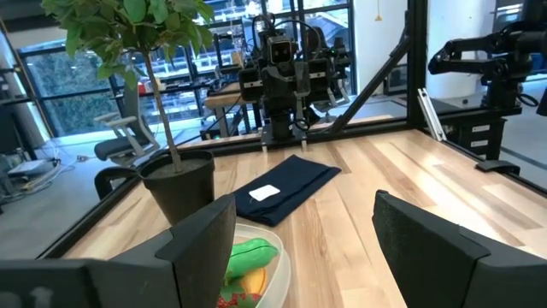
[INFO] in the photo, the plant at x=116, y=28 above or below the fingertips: above
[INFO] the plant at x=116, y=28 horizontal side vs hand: left
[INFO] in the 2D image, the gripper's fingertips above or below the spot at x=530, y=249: above
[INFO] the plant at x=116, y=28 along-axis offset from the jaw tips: 11.9 in
